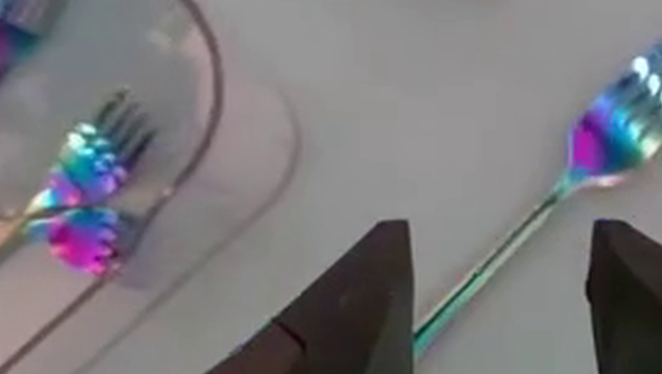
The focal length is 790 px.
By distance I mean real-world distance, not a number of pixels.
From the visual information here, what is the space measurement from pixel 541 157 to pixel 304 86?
0.091m

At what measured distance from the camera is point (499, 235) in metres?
0.276

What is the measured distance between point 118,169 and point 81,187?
0.050ft

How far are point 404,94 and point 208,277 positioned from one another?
98 millimetres

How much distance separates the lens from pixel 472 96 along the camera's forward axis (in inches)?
11.10

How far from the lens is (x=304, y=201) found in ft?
0.970

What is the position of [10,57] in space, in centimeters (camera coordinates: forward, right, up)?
(32.7, -12.4, 5.1)

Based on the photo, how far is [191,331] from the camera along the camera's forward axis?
303 mm

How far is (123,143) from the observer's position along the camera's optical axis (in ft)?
1.028

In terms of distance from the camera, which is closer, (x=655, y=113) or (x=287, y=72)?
(x=655, y=113)

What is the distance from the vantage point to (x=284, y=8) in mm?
303

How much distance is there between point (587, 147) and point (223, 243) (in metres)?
0.136

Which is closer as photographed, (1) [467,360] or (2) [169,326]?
(1) [467,360]

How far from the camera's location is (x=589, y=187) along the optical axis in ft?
0.882

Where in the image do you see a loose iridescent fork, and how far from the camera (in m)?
(631, 135), 0.248 m

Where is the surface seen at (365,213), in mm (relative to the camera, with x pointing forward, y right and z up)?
(289, 13, -9)

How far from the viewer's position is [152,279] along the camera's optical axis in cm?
30.7

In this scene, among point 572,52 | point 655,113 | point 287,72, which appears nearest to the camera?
point 655,113
